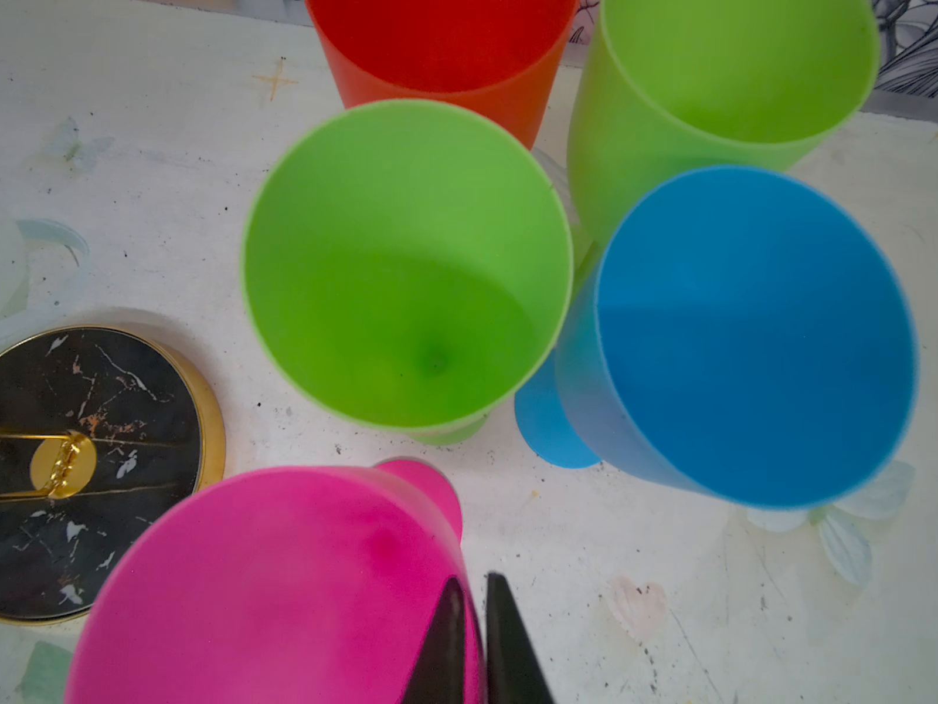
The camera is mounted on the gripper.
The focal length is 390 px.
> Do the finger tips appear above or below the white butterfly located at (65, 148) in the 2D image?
Below.
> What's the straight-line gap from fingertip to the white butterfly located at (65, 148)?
15.8 in.
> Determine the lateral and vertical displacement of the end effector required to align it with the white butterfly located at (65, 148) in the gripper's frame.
11.4 in to the left; 3.8 in up.
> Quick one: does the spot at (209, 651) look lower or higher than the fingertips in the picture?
Lower.
